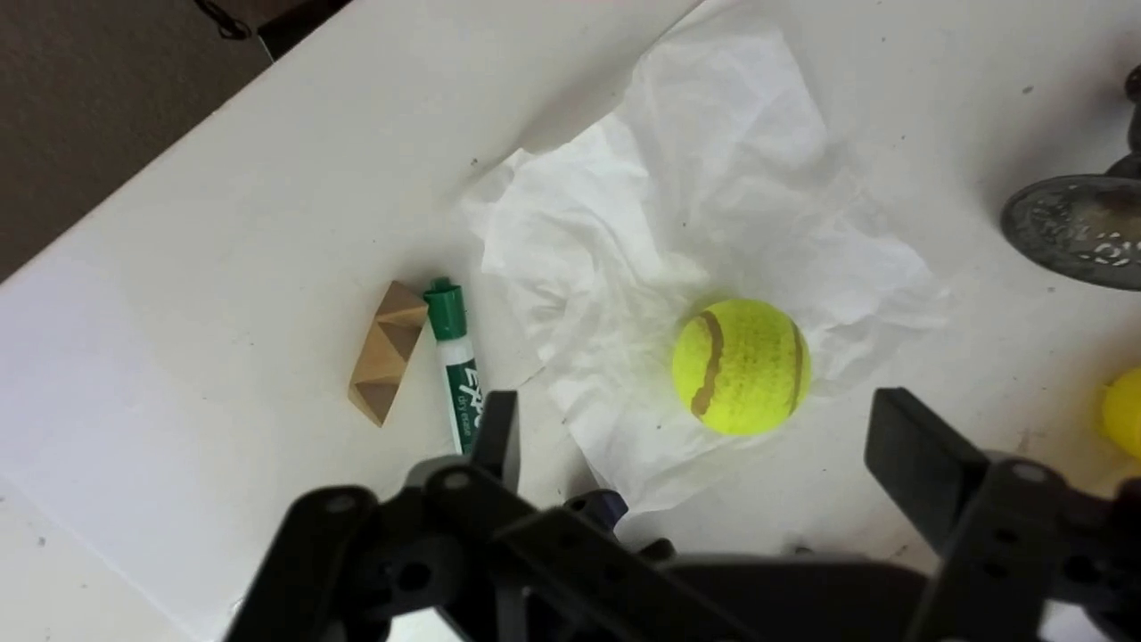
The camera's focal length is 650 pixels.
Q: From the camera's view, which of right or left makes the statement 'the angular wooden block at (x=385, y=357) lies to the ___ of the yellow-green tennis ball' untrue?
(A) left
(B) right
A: (B) right
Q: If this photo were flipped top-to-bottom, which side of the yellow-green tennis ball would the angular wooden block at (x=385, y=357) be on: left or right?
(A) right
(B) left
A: (B) left
